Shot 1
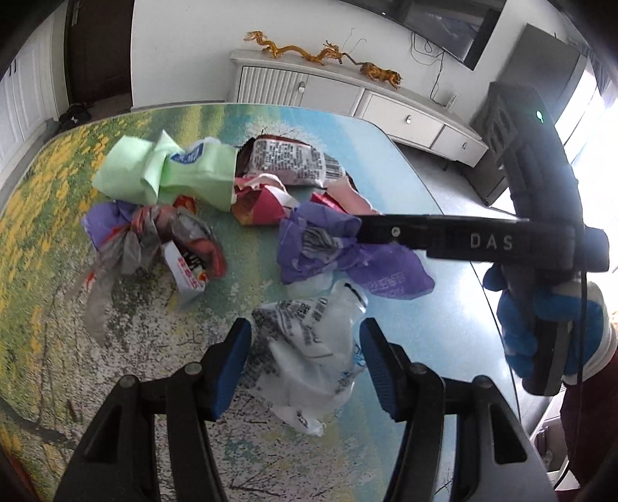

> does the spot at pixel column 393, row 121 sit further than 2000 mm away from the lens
No.
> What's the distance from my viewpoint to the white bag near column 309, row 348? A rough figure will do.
~100 mm.
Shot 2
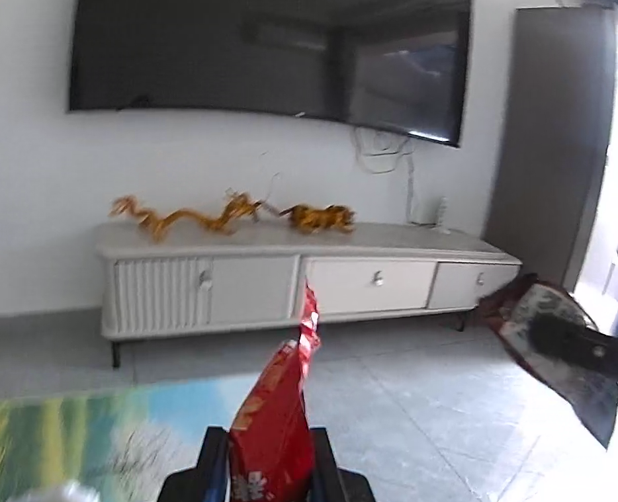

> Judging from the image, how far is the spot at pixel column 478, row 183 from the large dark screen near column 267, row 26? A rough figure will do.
~1310 mm.
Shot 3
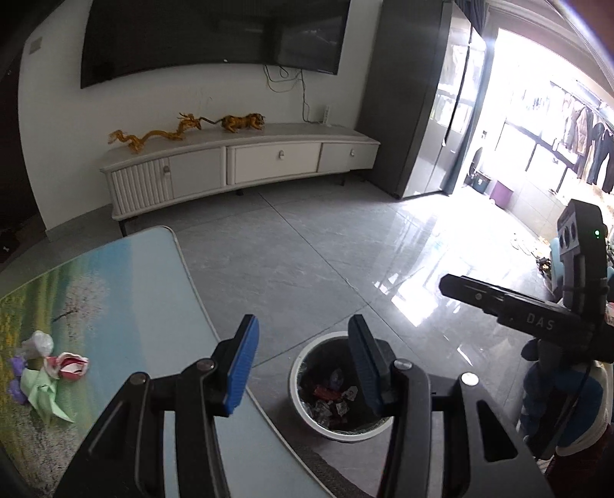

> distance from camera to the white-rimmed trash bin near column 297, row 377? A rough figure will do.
~427 mm.
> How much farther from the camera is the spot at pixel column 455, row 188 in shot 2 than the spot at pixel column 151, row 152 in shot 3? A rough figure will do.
1108 mm.
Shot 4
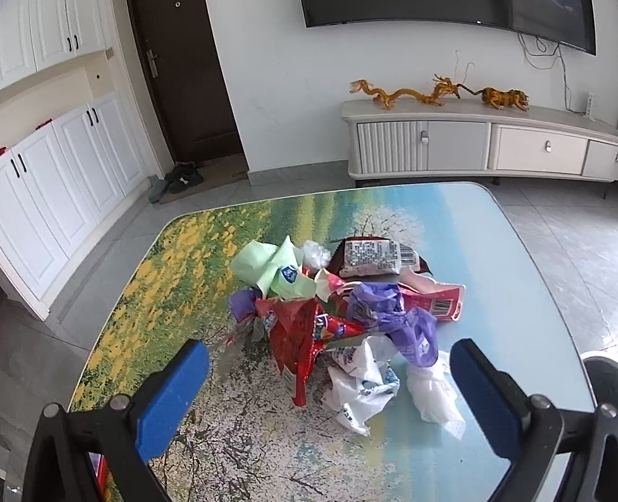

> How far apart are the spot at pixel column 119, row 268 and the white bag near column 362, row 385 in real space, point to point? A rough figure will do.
~1627 mm.
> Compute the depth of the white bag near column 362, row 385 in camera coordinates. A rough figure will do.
~181 mm.
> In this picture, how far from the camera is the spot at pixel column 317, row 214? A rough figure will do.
~429 mm.
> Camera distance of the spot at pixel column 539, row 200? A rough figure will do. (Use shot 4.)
~1069 mm.
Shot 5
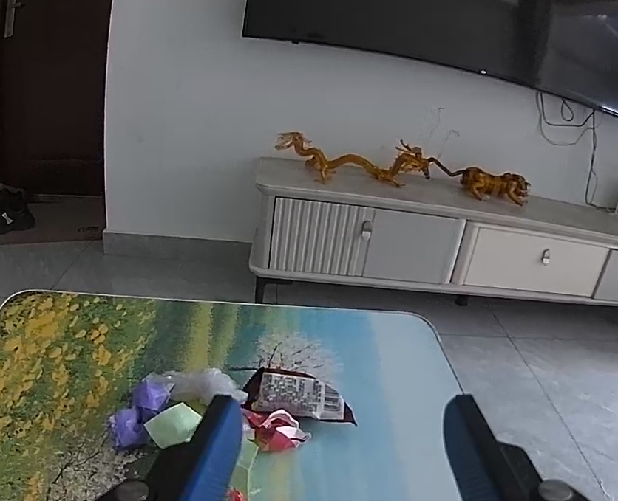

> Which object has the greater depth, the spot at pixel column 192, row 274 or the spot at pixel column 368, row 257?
The spot at pixel column 192, row 274.
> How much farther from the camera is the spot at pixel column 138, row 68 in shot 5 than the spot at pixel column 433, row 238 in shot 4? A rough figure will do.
1066 mm.
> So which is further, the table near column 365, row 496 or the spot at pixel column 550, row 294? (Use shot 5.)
The spot at pixel column 550, row 294.
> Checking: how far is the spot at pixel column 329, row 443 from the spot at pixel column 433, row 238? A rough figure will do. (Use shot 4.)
~265 mm.
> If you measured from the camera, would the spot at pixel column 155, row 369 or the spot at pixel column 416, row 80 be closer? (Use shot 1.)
The spot at pixel column 155, row 369.
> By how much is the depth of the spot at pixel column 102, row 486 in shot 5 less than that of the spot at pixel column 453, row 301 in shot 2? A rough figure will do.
1413 mm.
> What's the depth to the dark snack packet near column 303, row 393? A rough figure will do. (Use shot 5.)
~408 mm.
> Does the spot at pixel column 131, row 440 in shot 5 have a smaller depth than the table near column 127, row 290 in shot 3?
No.
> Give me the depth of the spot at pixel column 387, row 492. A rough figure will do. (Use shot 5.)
~342 mm.
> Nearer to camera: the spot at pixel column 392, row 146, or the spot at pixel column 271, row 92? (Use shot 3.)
The spot at pixel column 271, row 92.
